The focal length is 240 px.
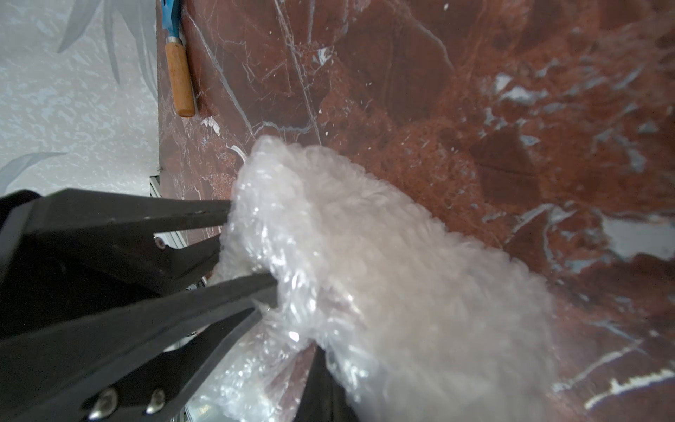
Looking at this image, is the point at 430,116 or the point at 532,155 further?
the point at 430,116

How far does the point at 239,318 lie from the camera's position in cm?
9.2

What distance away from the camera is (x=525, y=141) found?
0.097 metres

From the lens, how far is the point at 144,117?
0.473 meters

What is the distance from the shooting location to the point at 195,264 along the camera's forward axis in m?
0.124

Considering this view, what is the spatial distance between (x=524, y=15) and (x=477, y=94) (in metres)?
0.028

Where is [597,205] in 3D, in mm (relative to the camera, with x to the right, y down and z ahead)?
(98, -2, 87)

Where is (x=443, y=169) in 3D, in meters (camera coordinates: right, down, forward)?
(0.058, -0.020, 0.120)

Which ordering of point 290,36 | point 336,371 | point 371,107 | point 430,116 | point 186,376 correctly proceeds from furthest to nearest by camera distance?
point 290,36, point 371,107, point 430,116, point 186,376, point 336,371

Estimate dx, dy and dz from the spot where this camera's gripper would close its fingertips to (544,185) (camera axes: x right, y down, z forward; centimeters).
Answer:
(8.6, -6.1, 0.0)

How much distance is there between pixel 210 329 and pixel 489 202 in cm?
13.2

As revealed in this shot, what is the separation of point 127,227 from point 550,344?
0.177 meters

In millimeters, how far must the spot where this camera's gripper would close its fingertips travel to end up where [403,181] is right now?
88

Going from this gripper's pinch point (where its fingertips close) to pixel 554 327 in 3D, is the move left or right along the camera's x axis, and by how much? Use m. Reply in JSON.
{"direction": "right", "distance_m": 0.095}

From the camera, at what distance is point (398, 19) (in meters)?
0.123

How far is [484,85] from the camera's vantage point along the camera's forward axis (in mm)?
103

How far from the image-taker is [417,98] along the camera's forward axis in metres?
0.123

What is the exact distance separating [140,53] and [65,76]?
112 millimetres

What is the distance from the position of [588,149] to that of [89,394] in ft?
0.560

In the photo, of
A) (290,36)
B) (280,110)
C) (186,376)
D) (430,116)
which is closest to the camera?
(186,376)

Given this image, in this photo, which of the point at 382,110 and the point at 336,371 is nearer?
the point at 336,371

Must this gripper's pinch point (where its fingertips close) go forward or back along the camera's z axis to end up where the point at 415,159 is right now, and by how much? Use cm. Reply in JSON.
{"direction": "forward", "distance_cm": 3.3}

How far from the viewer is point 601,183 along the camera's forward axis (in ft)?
0.279

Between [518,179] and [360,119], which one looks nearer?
[518,179]

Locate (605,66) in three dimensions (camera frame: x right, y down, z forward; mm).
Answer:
(94, -46, 80)

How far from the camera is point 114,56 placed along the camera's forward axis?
40.0 cm
